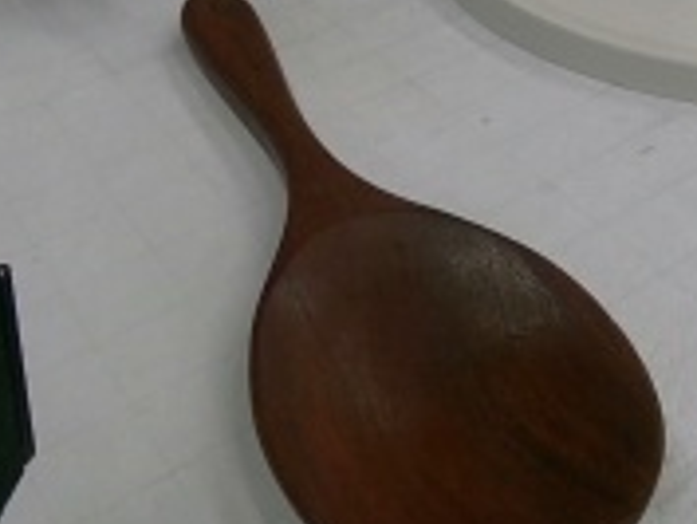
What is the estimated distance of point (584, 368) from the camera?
16.4 cm

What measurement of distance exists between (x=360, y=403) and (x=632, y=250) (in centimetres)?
8.6

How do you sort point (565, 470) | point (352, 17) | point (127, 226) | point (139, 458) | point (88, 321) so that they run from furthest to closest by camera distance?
point (352, 17)
point (127, 226)
point (88, 321)
point (139, 458)
point (565, 470)

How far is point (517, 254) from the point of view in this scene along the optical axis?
0.185m

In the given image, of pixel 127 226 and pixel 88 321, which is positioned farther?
pixel 127 226

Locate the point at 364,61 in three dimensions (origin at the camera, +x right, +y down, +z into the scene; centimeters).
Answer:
(0.5, -6.3, 26.7)

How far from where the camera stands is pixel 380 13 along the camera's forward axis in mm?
287

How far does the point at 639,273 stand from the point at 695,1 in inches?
4.46

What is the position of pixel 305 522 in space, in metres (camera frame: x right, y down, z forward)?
(-0.008, 0.045, 0.148)

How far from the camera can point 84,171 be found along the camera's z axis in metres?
0.233

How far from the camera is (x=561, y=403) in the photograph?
15.9 centimetres

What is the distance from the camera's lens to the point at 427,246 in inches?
7.41

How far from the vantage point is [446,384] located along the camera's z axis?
16.3 cm

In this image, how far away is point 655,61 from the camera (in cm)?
24.6

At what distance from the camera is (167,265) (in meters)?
0.207

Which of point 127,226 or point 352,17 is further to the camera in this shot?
point 352,17

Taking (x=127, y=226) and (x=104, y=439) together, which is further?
(x=127, y=226)

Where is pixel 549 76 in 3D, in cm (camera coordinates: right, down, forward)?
(6.0, -5.6, 25.9)

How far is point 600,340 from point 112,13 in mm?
206

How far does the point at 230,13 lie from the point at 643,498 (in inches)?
7.38

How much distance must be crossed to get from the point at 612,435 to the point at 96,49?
0.204 m

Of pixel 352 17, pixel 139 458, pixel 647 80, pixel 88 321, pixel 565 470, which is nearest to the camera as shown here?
pixel 565 470

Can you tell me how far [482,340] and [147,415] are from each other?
0.231 feet
